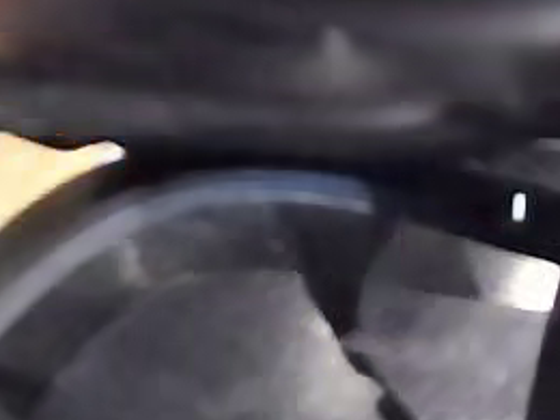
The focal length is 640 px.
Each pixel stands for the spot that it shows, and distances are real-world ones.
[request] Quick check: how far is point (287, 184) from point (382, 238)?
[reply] Approximately 1.2 centimeters
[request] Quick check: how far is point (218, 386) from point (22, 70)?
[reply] Approximately 3.8 centimeters
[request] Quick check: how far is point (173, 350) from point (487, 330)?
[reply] Approximately 3.7 centimeters
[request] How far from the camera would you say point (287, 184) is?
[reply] Approximately 6.8 centimeters
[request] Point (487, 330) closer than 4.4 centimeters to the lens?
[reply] No
